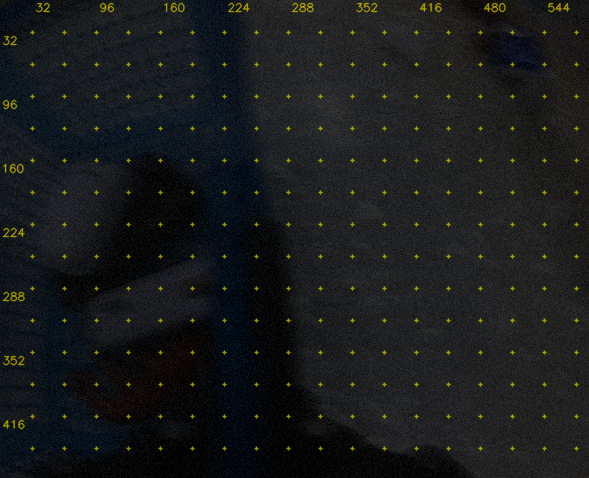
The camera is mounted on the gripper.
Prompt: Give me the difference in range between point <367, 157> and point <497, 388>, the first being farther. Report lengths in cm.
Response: Something like 5.8 centimetres.

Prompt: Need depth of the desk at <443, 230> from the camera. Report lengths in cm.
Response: 20.9 centimetres or so.

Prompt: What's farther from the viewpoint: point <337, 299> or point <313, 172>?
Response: Point <313, 172> is deeper.

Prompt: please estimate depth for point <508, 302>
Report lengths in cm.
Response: 19.0 centimetres from the camera.

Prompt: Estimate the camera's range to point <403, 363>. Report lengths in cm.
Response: Around 18.2 centimetres.

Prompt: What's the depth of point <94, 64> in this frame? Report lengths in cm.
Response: It's about 18.9 centimetres away.

